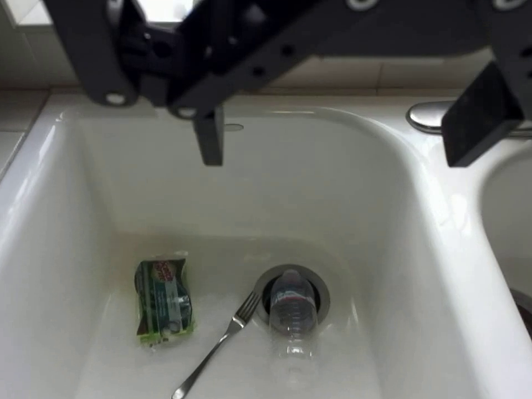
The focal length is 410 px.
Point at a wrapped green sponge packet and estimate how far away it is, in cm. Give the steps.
Location: (164, 300)
Endpoints: (138, 303), (190, 300)
Size in the image = sqrt((190 - 138)^2 + (303 - 300)^2) = 52 px
True size ≈ 5.0 cm
Depth = focal length * true size / size in the image = 410 * 5.0 / 52 = 39.4 cm
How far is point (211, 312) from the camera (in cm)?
39.8
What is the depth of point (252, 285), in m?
0.418
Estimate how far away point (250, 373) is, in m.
0.360
